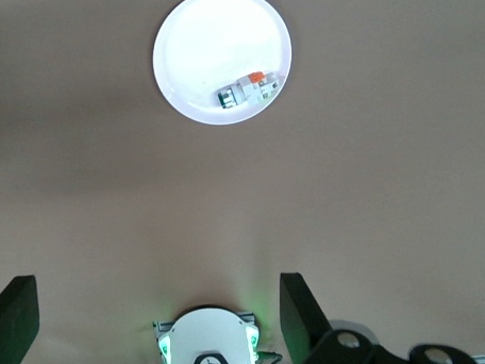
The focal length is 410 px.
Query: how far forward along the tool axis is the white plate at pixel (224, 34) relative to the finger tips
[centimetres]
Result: 40.1 centimetres.
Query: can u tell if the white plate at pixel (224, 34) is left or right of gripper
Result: Right.
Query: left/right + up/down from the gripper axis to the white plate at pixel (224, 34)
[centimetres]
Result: Right by 6.5 centimetres / up by 14.3 centimetres.
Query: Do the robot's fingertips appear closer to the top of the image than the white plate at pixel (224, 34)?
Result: No.
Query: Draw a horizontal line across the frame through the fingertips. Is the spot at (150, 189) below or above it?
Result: Above.
